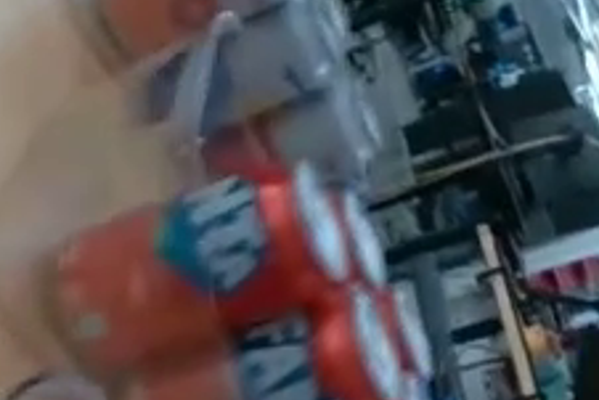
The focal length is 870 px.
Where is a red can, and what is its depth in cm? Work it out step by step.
Location: (205, 263)
Edges: (173, 202), (224, 338)
Span in pixels = √((224 − 173)² + (338 − 202)²) = 145 px
True span ≈ 6.7 cm
Depth = focal length × true span ÷ span in pixels = 870 × 6.7 ÷ 145 = 40.2 cm
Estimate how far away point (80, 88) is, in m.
0.507
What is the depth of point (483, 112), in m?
3.901
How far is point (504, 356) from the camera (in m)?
3.466
